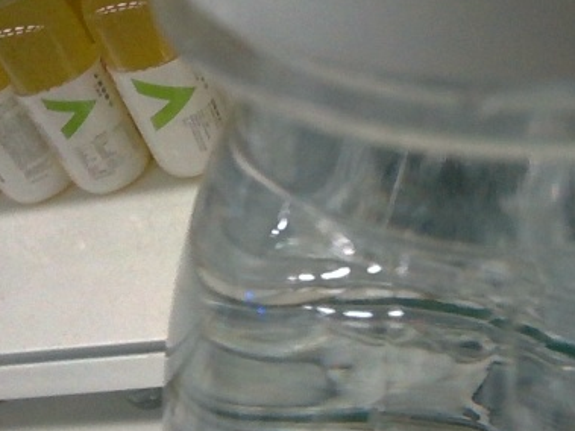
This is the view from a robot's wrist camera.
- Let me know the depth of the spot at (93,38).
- approx. 41.1cm
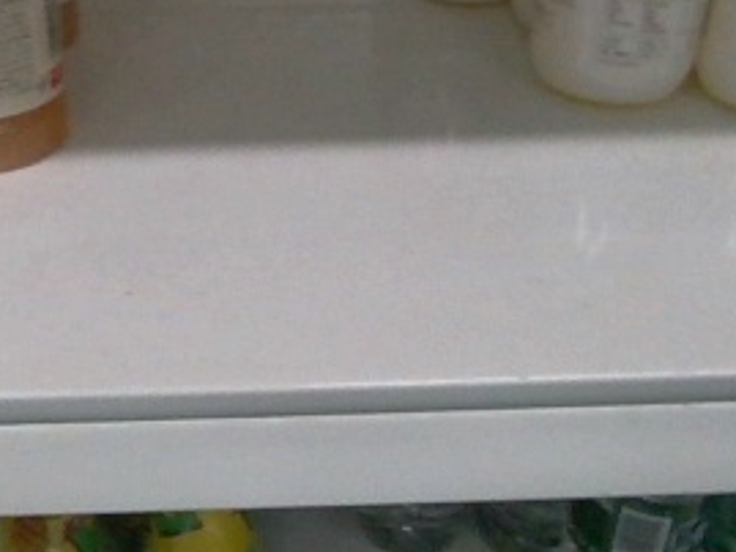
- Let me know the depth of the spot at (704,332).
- approx. 34.0cm
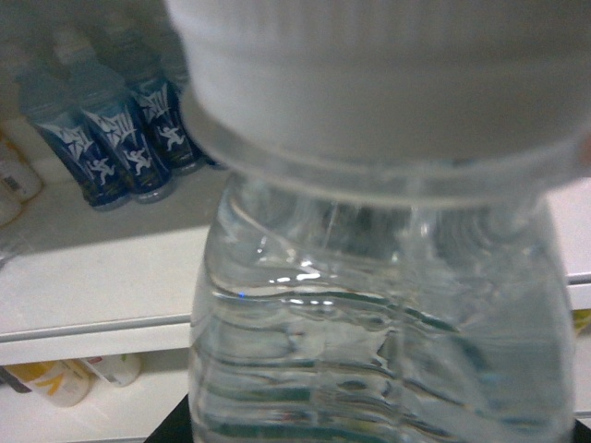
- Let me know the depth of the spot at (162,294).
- approx. 38.2cm
